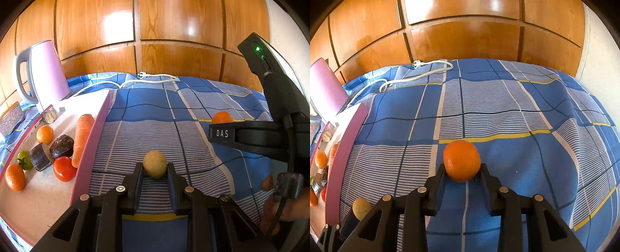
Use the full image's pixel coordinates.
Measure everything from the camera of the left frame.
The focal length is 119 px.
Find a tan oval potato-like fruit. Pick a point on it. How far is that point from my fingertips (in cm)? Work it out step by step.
Where the fingertips would meet: pixel (153, 165), depth ≈ 13.1 cm
Tan oval potato-like fruit: pixel (155, 164), depth ≈ 10.9 cm
Ahead = object depth − fingertip depth = 10.9 − 13.1 = -2.2 cm
Right of the fingertips ≈ 0.1 cm
Down from the fingertips ≈ -0.7 cm
Straight-line distance = √(ahead² + right² + down²) = √((-2.2)² + 0.1² + (-0.7)²) = 2.3 cm
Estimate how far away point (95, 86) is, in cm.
37.5
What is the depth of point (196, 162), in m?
0.134
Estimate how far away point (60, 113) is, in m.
0.239
